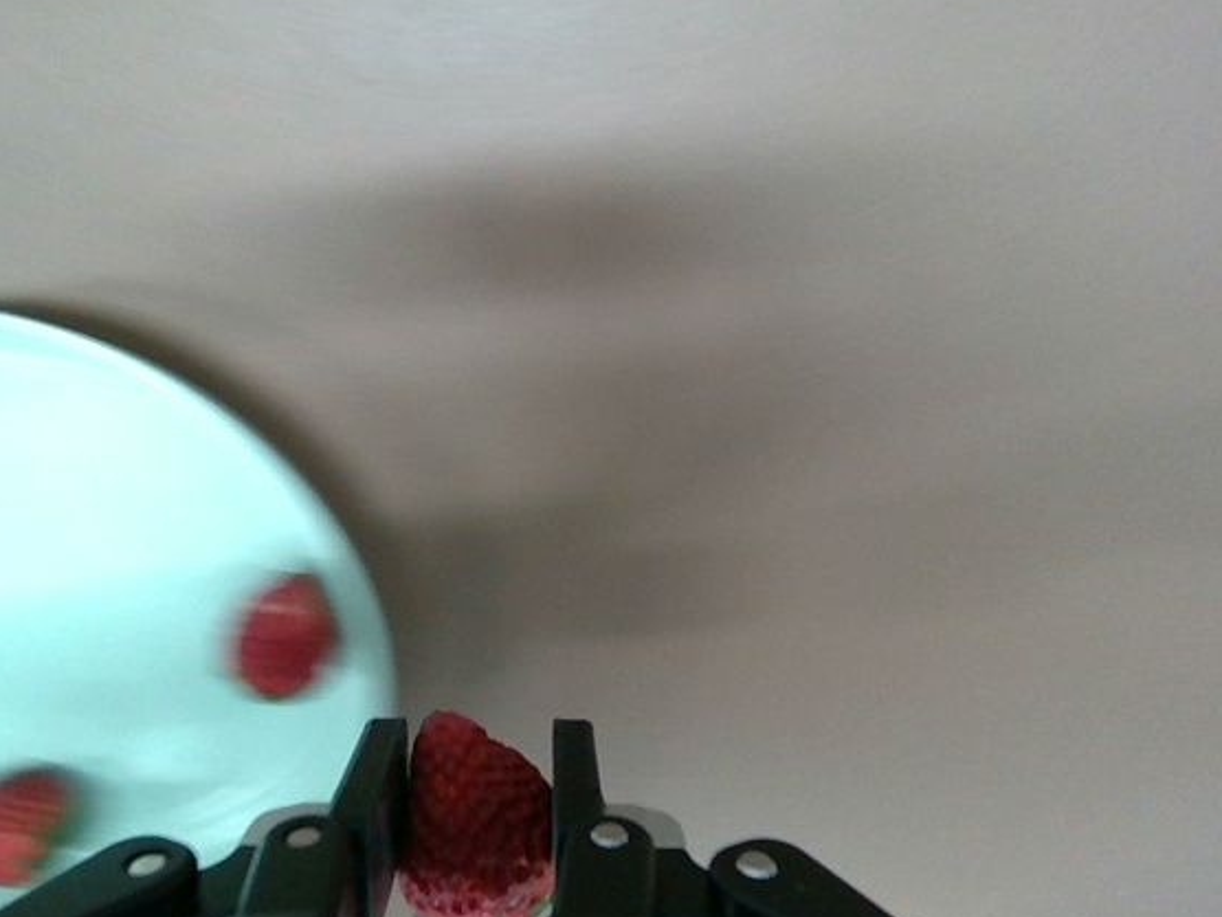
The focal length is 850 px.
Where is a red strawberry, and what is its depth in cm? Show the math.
Pixel: (286, 636)
Opposite edges: (253, 686), (319, 585)
Apparent span = √((319 − 253)² + (686 − 585)²) = 121 px
True span ≈ 3.1 cm
Distance = focal length × true span ÷ apparent span = 850 × 3.1 ÷ 121 = 21.8 cm
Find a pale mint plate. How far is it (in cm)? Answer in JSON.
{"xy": [51, 524], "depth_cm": 23.5}
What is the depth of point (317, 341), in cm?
22.0
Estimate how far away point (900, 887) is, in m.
0.288
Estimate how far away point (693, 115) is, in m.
0.199
